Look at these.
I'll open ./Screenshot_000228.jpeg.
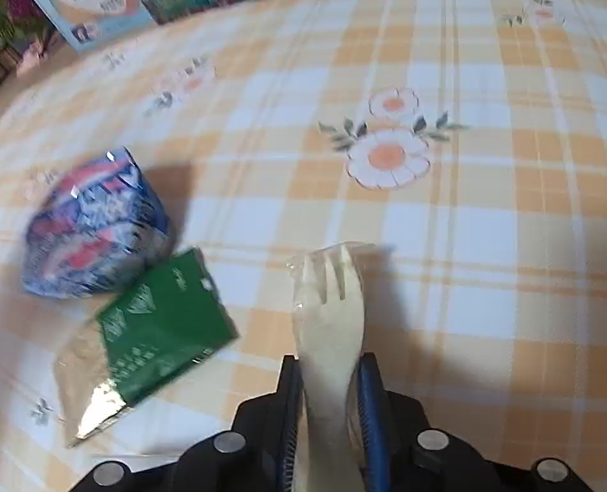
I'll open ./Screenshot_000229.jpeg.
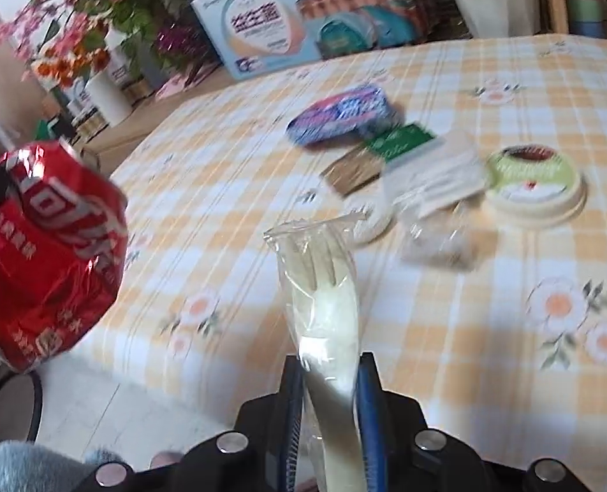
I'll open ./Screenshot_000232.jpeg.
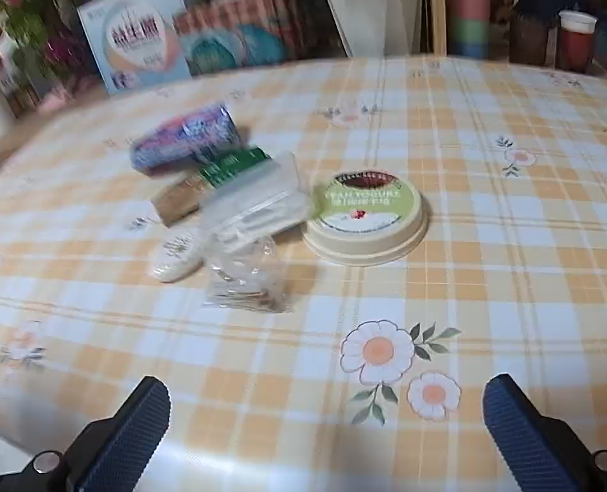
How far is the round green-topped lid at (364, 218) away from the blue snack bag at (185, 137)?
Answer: 22.8 centimeters.
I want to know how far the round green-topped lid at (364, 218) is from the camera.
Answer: 25.0 centimeters.
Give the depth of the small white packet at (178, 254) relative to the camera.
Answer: 26.3 centimeters.
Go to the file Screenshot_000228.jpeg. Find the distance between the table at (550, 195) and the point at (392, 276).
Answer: 7.9 centimeters.
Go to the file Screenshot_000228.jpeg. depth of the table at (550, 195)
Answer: 14.3 centimeters.
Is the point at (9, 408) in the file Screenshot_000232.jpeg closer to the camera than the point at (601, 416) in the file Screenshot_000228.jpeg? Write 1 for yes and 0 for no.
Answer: 0
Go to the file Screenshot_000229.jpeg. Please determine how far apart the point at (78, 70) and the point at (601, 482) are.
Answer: 147.3 centimeters.
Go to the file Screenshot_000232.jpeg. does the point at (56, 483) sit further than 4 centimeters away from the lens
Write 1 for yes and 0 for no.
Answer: 1
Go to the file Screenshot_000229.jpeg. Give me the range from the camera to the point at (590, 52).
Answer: 37.9 centimeters.
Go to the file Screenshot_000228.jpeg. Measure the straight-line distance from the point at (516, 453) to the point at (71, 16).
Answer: 75.2 centimeters.
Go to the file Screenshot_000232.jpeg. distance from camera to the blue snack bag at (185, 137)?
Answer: 38.1 centimeters.
